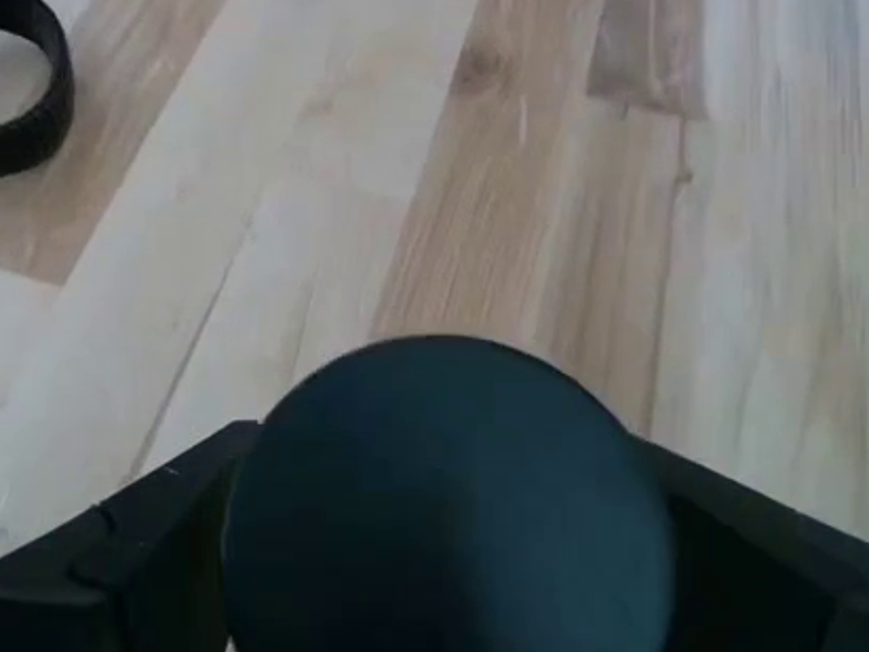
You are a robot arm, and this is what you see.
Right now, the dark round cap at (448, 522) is 4.0 cm from the gripper tips.
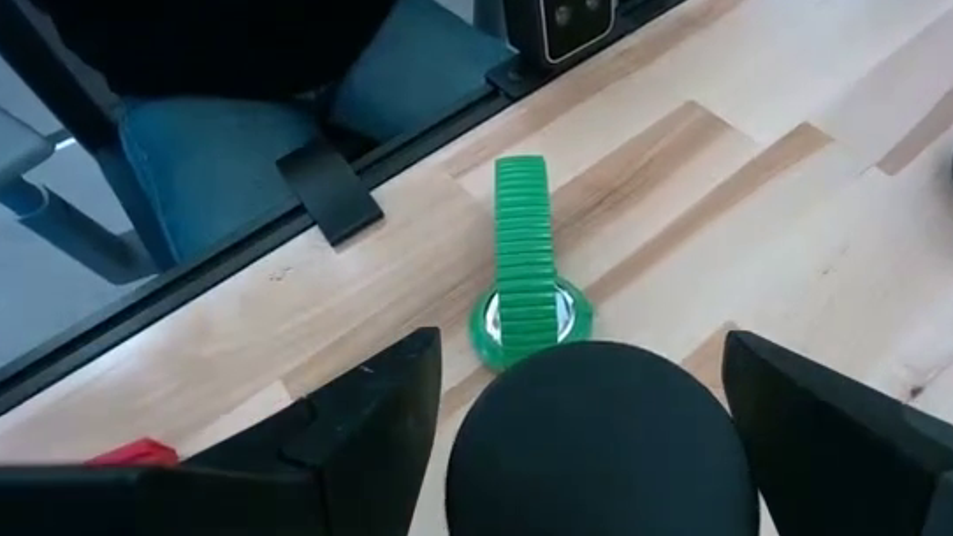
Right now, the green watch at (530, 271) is 7.7 cm from the gripper tips.
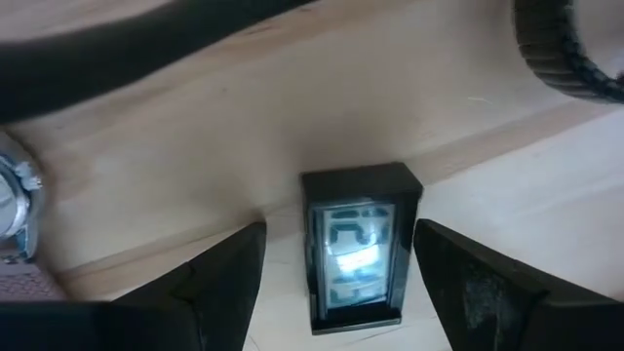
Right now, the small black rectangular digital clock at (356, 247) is 0.9 cm from the gripper tips.
